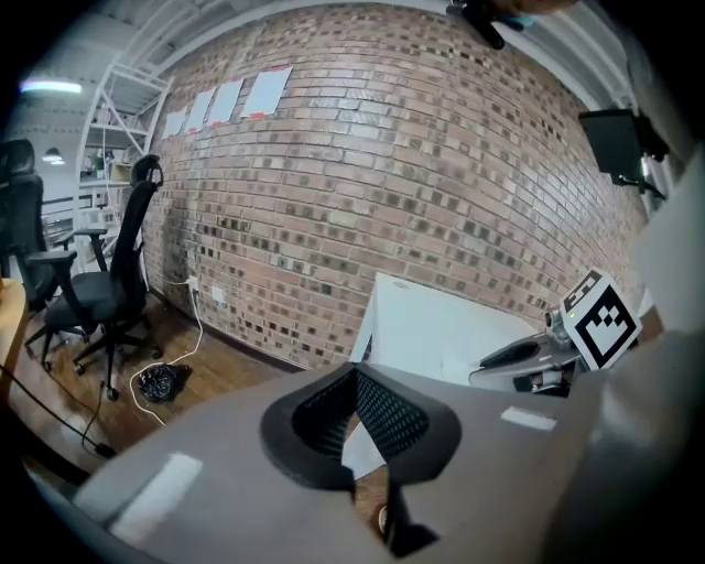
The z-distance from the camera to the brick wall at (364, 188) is 58.2 cm.
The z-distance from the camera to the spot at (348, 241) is 65.1 cm.
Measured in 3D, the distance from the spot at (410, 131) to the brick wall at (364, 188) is 29.9 cm.
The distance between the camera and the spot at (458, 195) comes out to 53.4 cm.
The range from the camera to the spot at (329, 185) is 59.5 cm.
